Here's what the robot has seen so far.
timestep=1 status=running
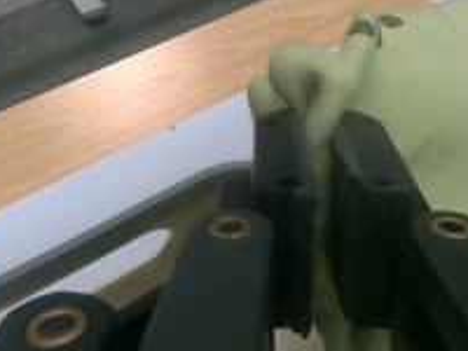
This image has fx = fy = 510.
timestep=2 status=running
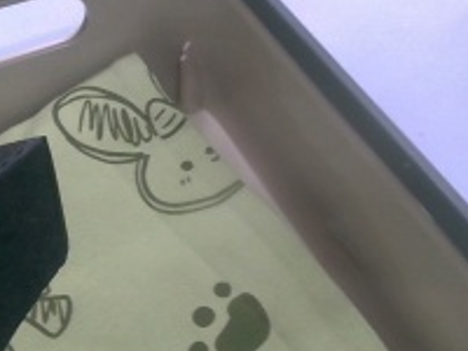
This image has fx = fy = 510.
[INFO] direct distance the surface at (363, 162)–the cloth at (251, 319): 66 mm
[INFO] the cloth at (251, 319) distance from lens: 173 mm
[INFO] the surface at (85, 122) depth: 219 mm
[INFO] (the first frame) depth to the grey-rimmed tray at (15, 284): 184 mm
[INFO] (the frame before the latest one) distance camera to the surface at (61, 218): 301 mm
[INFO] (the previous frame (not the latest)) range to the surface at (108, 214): 301 mm
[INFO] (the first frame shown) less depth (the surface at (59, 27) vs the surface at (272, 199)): the surface at (272, 199)
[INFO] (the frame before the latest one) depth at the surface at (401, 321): 84 mm
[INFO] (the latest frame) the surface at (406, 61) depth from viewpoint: 298 mm
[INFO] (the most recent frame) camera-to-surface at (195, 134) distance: 221 mm
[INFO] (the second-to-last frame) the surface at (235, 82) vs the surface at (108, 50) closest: the surface at (235, 82)
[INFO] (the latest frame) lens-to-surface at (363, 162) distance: 165 mm
